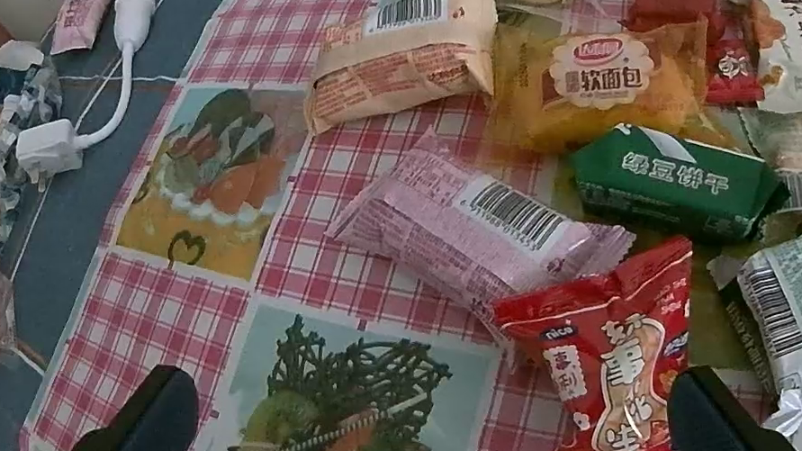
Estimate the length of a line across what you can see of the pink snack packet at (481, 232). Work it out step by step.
Real size: about 4.6 cm
Edge pixels: (445, 295), (509, 186)
Apparent size = sqrt((509 - 445)^2 + (295 - 186)^2) = 126 px
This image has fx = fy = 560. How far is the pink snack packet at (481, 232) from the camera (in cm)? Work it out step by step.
Distance from the camera = focal length * real size / apparent size = 560 * 4.6 / 126 = 20.4 cm
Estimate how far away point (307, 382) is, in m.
0.226
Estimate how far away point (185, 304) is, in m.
0.263
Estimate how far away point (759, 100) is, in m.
0.217
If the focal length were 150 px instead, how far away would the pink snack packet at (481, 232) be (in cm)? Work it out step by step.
Distance from the camera = focal length * real size / apparent size = 150 * 4.6 / 126 = 5.5 cm
